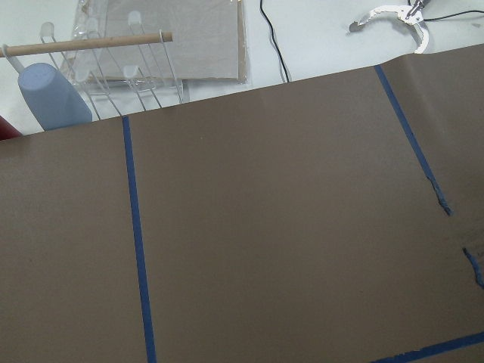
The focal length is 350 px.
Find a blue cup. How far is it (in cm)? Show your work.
Location: (52, 98)
Edges: (32, 113), (71, 85)
Span in the image = √((71 − 32)² + (113 − 85)²) = 48 px
Physical span ≈ 6.9 cm
Distance = focal length × physical span ÷ span in the image = 350 × 6.9 ÷ 48 = 50.3 cm
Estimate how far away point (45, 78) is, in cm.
49.1
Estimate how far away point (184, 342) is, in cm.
41.3
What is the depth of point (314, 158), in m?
0.501
